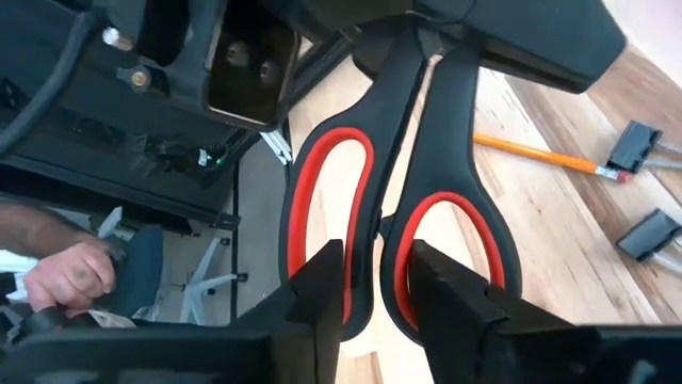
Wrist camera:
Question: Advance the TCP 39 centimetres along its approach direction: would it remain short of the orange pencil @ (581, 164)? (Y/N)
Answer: N

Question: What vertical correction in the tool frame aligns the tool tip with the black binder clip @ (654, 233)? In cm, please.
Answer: Go 4.5 centimetres down.

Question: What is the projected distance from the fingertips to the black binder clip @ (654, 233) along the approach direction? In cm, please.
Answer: Approximately 9.9 centimetres.

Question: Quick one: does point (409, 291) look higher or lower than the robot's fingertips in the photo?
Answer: Point (409, 291) is lower in the photo.

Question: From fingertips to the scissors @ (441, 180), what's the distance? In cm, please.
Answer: roughly 3.0 centimetres

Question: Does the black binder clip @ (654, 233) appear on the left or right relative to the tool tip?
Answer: The black binder clip @ (654, 233)? right.

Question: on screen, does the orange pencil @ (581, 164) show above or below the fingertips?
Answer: The orange pencil @ (581, 164) appears above the fingertips in the shot.

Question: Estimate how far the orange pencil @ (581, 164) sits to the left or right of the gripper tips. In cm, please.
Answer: 16.9 centimetres to the right, roughly.

